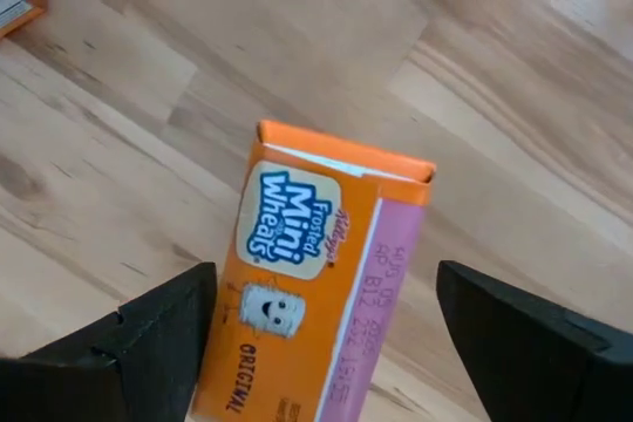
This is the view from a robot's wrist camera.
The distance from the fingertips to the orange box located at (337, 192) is 3.9 cm.
